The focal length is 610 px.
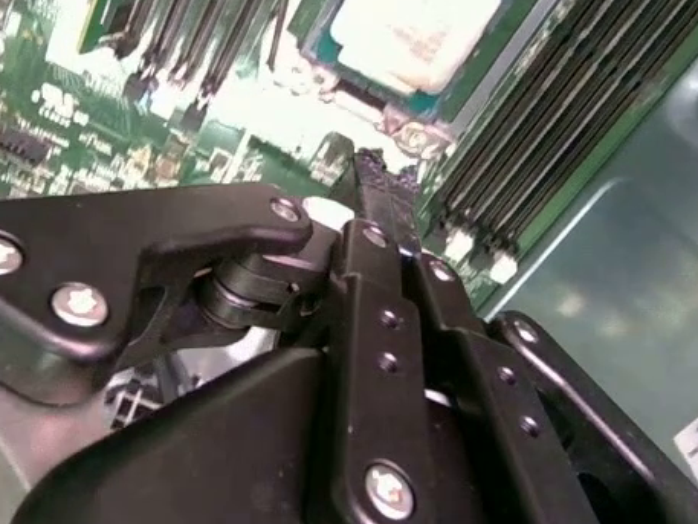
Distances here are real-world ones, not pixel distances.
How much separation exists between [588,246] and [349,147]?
3.61 inches

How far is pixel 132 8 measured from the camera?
0.181 metres

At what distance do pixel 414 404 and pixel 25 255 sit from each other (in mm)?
52

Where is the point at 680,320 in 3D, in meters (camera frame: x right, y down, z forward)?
(0.090, 0.016, 0.169)

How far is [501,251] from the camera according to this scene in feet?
0.756

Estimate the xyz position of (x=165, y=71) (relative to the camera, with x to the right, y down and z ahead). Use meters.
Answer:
(-0.061, -0.063, 0.195)

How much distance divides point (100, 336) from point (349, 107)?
15.2cm

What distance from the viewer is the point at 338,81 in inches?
7.94

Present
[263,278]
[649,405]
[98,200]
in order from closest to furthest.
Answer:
[98,200]
[263,278]
[649,405]

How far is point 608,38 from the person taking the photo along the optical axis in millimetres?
199

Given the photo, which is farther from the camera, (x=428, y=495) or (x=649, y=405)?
(x=649, y=405)

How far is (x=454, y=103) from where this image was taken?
0.690 ft

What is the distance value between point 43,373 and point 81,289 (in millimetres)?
11

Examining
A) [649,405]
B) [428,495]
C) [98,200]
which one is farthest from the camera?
[649,405]

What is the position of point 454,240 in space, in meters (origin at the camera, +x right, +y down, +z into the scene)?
(0.038, -0.008, 0.223)

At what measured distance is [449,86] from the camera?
20.3 centimetres

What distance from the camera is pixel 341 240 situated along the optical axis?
0.122 m

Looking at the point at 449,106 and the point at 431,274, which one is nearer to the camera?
the point at 431,274

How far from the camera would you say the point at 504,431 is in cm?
8.3

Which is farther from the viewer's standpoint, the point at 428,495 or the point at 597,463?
the point at 597,463

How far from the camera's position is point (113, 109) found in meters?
0.210

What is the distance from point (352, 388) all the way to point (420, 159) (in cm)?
15.6

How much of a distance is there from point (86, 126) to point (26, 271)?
163 mm
